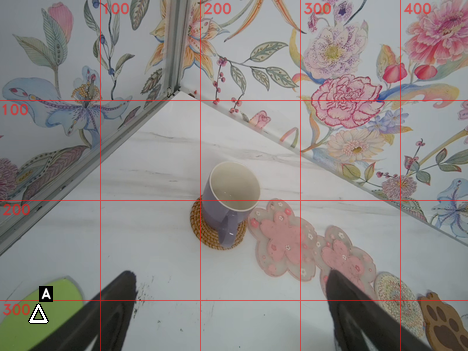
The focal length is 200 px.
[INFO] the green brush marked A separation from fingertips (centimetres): 26.9
